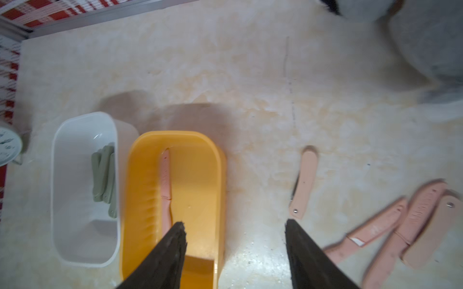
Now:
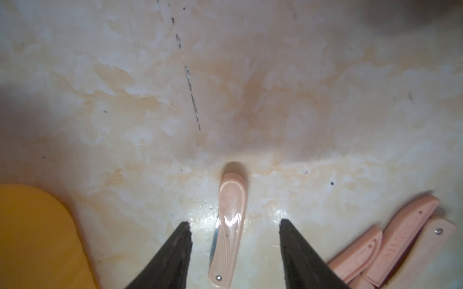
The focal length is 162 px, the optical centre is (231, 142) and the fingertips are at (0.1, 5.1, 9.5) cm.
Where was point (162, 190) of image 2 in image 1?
[270, 155]
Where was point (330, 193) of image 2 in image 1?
[368, 170]
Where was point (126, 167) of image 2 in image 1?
[256, 142]
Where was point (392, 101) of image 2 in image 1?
[403, 121]
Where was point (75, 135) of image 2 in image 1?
[237, 125]
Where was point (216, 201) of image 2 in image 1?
[298, 165]
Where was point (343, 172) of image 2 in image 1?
[376, 159]
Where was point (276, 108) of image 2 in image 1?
[334, 120]
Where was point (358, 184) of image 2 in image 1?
[387, 167]
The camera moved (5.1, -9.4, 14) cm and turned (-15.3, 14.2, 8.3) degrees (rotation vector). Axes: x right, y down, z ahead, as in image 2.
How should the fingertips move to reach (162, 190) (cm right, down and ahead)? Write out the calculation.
Match in image 1: (270, 155)
Lens distortion: small
Corrected for the turn = (270, 155) rotated by (15.3, -14.2, -8.3) degrees = (228, 109)
Disparity in y = 109 - 190 = -81 px
Pixels from centre = 109 - 142 = -33 px
Depth = (focal length * move down - pixels from centre * move ahead) / disparity = (162 * (-9.4) - (-33) * 14) / (-81) = (-1522.8 - (-462)) / (-81) = -1060.8 / (-81) = 13.1 cm
Right of the camera ≈ -5.6 cm
Down from the camera ≈ 3.6 cm
Offset = (right, down, depth) - fingertips = (-5.6, 3.6, 13.1) - (0.1, 5.1, 9.5) = (-5.7, -1.5, 3.6) cm
Between the fingers? no
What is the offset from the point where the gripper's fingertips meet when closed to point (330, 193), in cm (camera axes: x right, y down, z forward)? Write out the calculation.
Match in image 1: (368, 170)
Lens distortion: small
Corrected for the turn = (368, 170) rotated by (15.3, -14.2, -8.3) degrees = (310, 111)
Disparity in y = 111 - 193 = -82 px
Pixels from centre = 111 - 142 = -31 px
Depth = (focal length * move down - pixels from centre * move ahead) / disparity = (162 * (-9.4) - (-31) * 14) / (-82) = (-1522.8 - (-434)) / (-82) = -1088.8 / (-82) = 13.3 cm
Right of the camera ≈ 8.1 cm
Down from the camera ≈ 3.9 cm
Offset = (right, down, depth) - fingertips = (8.1, 3.9, 13.3) - (0.1, 5.1, 9.5) = (8.0, -1.2, 3.8) cm
Between the fingers? no
